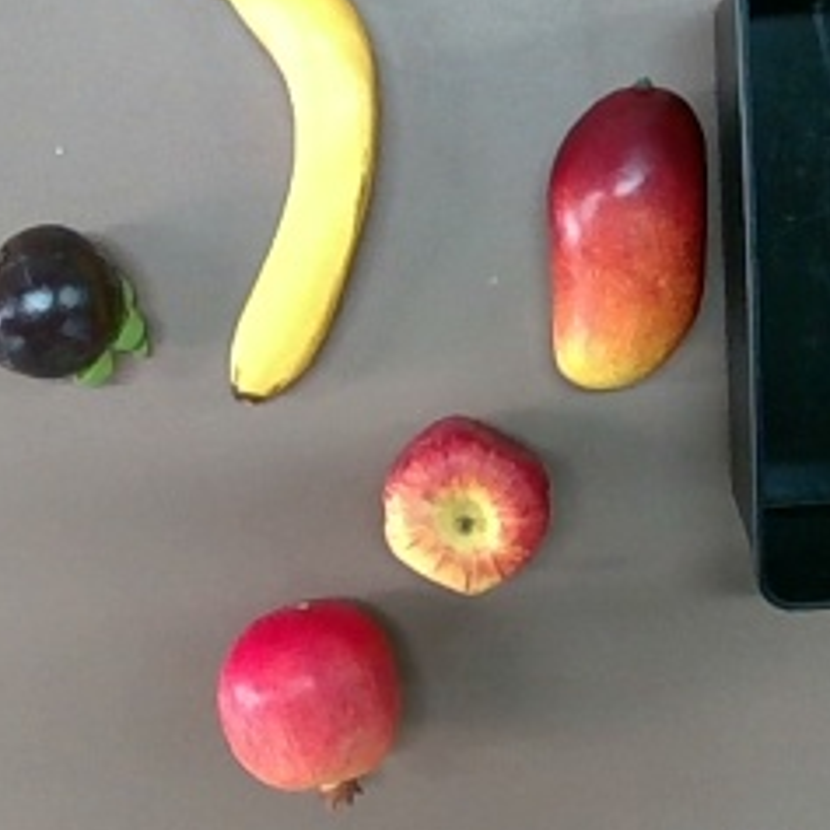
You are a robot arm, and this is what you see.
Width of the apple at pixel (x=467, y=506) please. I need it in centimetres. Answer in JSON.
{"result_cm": 6.6}

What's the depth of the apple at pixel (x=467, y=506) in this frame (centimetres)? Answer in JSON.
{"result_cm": 54.2}

